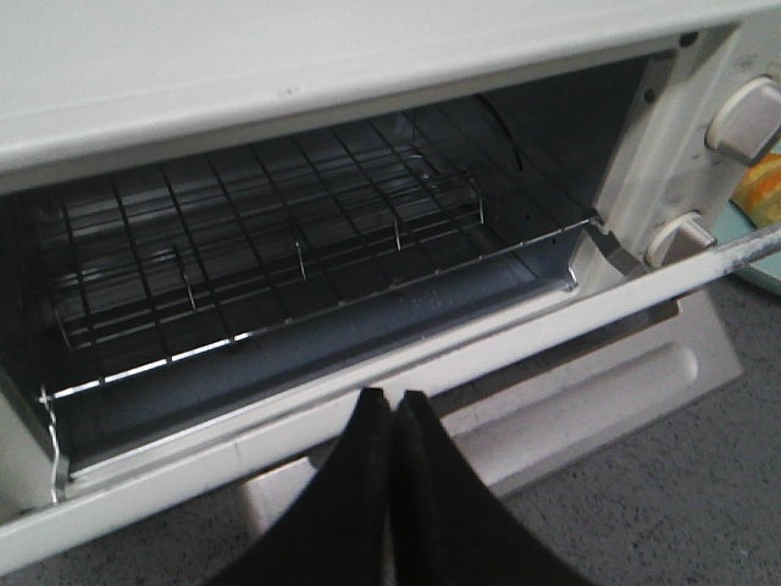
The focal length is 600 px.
Question: What's the sideways correction so the jaws line up with the bread in mm?
Answer: right by 241

Question: Quick check: fingertips to the bread, along the approach axis, how far in mm?
Answer: 283

